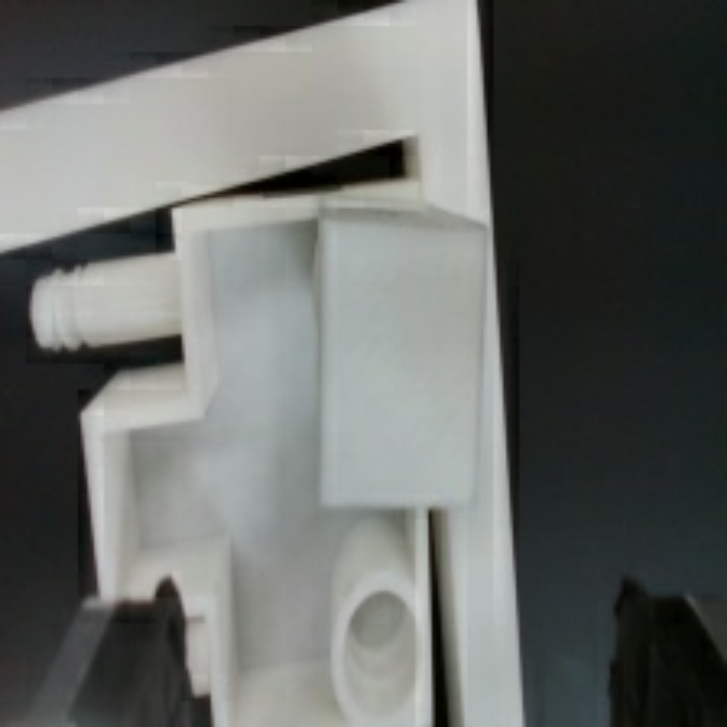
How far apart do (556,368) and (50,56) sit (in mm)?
182

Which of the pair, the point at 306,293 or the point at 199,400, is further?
the point at 306,293

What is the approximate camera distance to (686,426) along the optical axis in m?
0.198

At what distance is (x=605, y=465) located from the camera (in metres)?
0.197

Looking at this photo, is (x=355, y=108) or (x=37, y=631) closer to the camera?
(x=355, y=108)

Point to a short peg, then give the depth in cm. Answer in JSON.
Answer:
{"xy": [73, 313], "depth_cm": 16.0}

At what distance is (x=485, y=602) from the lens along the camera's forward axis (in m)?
0.169

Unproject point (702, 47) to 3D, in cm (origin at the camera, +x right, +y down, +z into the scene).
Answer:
(11.9, -6.2, 18.2)

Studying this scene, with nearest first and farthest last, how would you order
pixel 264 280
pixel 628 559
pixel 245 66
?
pixel 245 66
pixel 264 280
pixel 628 559

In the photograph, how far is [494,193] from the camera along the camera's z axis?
18.1 cm

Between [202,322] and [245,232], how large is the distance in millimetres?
23

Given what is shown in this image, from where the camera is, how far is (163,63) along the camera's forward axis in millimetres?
166

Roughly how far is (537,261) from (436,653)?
8.9cm

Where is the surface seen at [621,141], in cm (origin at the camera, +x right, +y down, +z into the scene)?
(9.0, -4.3, 18.3)

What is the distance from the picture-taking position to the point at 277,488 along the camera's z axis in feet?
0.611

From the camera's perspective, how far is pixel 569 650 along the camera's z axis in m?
0.205

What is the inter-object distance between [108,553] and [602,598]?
17.9 centimetres

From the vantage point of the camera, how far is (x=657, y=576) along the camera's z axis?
20.4 centimetres
